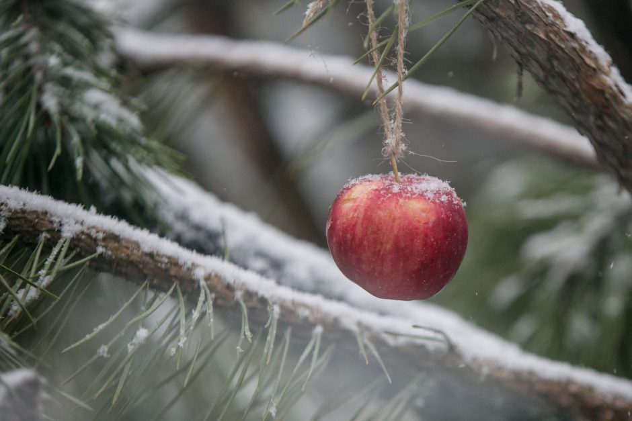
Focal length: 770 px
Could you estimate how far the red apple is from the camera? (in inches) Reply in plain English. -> Measured from the camera, the red apple is 14.0 inches away.
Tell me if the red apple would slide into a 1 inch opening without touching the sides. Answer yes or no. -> No.
